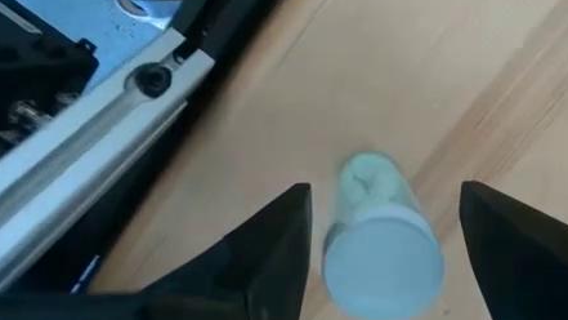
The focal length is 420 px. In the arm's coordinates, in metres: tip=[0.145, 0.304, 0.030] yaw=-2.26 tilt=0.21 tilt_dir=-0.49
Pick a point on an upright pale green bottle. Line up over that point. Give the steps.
Upright pale green bottle: at (379, 252)
Going straight down, the gripper lands at: (386, 204)
Gap right in the picture ~ -0.002 m
Gap up in the picture ~ -0.003 m
Picture right, in the arm's axes = (cos(yaw), sin(yaw)) = (cos(-2.26), sin(-2.26)) = (-0.636, -0.772)
Picture up, in the arm's axes = (-sin(yaw), cos(yaw)) = (0.772, -0.636)
Move = gap right * picture right + gap up * picture up = -0.002 * (-0.636, -0.772) + (-0.003) * (0.772, -0.636) = (-0.001, 0.003) m
New position = tip + move = (0.145, 0.304) + (-0.001, 0.003) = (0.144, 0.307) m
Length of the move = sqrt((-0.001)**2 + 0.003**2) = 0.003 m
Lined up before moving (within 0.02 m)? 0.003 < 0.02, so yes
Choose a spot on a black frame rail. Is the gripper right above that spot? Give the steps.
Black frame rail: at (235, 21)
Going straight down, the gripper lands at: (386, 204)
Gap right in the picture ~ -0.049 m
Gap up in the picture ~ 0.050 m
Picture right, in the arm's axes = (cos(yaw), sin(yaw)) = (cos(-2.26), sin(-2.26)) = (-0.636, -0.772)
Picture up, in the arm's axes = (-sin(yaw), cos(yaw)) = (0.772, -0.636)
Move = gap right * picture right + gap up * picture up = -0.049 * (-0.636, -0.772) + 0.050 * (0.772, -0.636) = (0.070, 0.006) m
New position = tip + move = (0.145, 0.304) + (0.070, 0.006) = (0.215, 0.310) m
Length of the move = sqrt(0.070**2 + 0.006**2) = 0.070 m
Lined up (within 0.02 m)? 0.070 >= 0.02, so no
